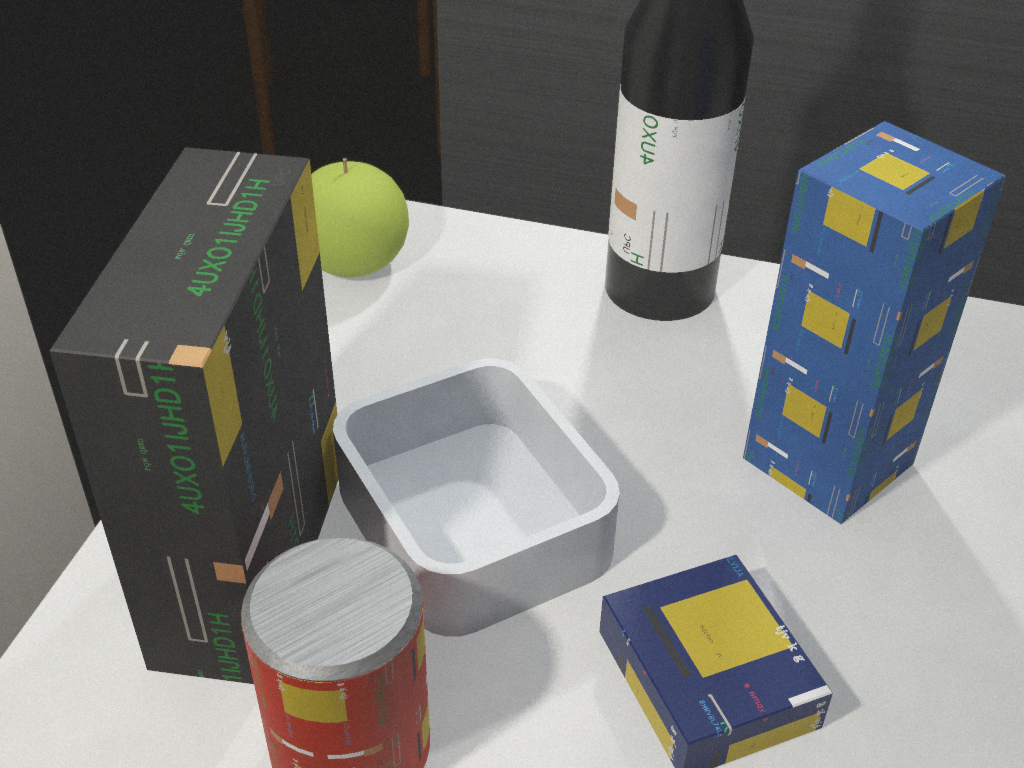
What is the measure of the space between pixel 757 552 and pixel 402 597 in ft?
0.798

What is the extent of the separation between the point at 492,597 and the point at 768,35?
629 millimetres

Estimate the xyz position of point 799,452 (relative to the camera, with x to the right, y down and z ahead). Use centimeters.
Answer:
(16.0, 3.8, 68.4)

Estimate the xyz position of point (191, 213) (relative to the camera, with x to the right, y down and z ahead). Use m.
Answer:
(-0.141, -0.075, 0.542)

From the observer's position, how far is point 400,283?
0.848 meters

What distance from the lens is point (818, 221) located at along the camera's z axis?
0.599 meters

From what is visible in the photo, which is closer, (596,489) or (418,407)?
(596,489)

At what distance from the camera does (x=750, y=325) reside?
0.819 m

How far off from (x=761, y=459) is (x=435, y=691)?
0.779 ft

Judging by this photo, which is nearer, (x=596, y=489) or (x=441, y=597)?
(x=441, y=597)

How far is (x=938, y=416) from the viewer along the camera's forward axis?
75.4 cm

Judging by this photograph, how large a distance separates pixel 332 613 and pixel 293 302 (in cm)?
15.6

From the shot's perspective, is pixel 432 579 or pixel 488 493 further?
pixel 488 493

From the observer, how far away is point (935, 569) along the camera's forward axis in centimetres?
66.3

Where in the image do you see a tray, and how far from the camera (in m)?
[477,492], 0.697 m

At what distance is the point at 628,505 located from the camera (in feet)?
2.280

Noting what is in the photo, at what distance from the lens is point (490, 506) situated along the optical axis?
68.9 centimetres

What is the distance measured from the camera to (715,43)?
69.6 centimetres
